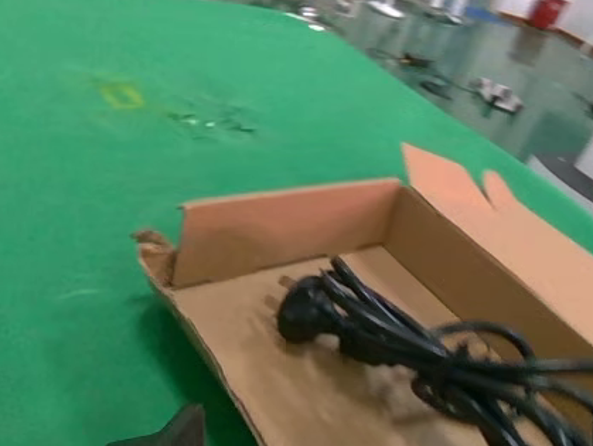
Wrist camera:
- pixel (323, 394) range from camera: 29.0 cm
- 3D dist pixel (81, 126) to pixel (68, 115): 1.7 cm
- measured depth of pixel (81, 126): 43.1 cm
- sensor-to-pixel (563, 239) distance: 52.3 cm
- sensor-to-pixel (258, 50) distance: 70.9 cm
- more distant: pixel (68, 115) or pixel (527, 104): pixel (527, 104)
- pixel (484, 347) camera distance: 35.8 cm
